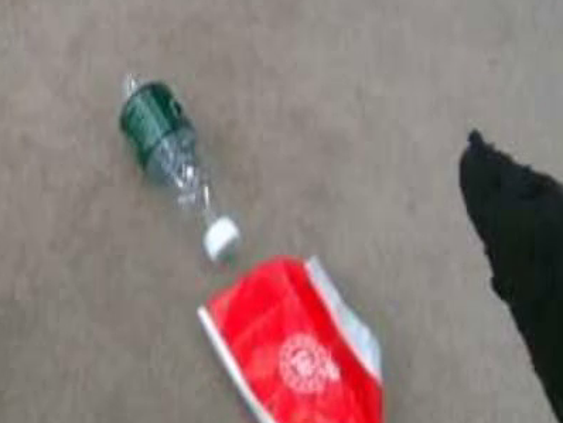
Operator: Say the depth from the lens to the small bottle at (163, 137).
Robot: approx. 649 mm
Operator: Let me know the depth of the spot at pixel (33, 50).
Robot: approx. 755 mm
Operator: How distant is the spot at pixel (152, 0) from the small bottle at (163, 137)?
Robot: approx. 257 mm
